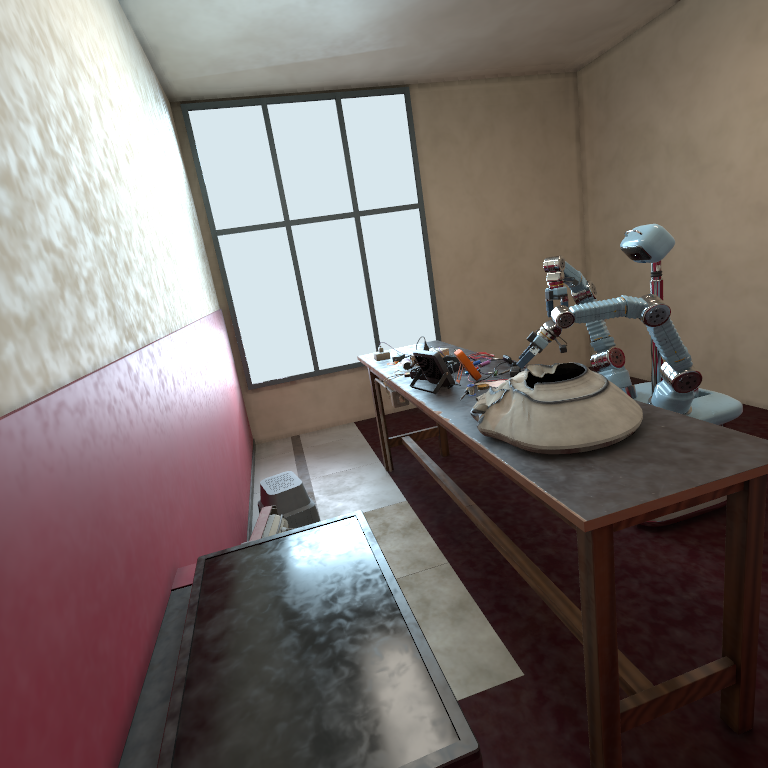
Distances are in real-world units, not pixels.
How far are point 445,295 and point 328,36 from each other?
6.614ft

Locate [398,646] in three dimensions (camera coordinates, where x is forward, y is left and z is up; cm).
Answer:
(72.6, -2.3, -41.9)

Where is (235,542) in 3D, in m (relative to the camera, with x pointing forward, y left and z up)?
(1.964, 0.641, -0.684)

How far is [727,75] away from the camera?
2.738m

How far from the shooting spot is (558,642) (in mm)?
1482

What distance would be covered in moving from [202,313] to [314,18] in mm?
1703

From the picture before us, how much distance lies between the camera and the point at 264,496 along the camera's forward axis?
2.269 metres

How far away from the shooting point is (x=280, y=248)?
11.646ft

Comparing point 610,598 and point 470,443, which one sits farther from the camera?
point 470,443

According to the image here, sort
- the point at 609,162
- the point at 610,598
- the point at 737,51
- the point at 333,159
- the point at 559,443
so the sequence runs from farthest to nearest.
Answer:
the point at 609,162 > the point at 333,159 > the point at 737,51 > the point at 559,443 > the point at 610,598

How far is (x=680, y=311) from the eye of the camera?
3.393 meters

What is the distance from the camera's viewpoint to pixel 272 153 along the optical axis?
337.7 centimetres

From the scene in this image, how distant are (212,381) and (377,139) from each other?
95.62 inches

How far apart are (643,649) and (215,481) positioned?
159.2 centimetres

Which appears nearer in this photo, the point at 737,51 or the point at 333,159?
the point at 737,51

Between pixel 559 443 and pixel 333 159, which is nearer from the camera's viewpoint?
pixel 559 443

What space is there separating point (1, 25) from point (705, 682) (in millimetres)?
2012

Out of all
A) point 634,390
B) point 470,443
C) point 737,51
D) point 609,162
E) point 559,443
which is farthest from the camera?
point 609,162

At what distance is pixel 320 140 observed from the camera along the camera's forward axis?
11.374 ft

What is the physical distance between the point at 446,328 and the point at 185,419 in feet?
9.373

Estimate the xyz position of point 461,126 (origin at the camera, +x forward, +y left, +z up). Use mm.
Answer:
(3723, -634, 2106)

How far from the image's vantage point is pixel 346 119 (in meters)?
3.483

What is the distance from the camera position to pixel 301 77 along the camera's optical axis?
313.6 cm
